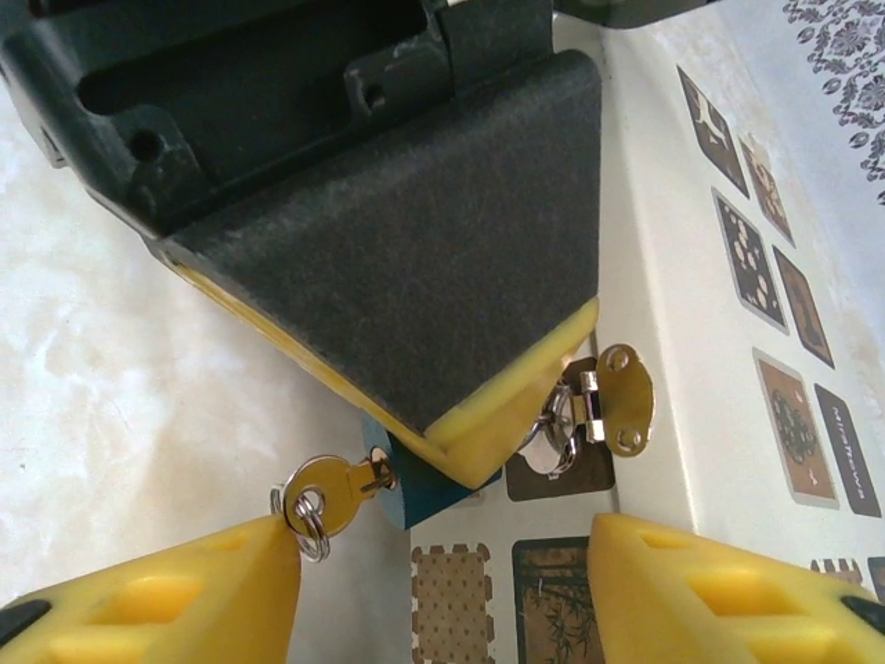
The blue padlock seen at (x=411, y=495) is located 0.4 inches from the end effector's fingertips.
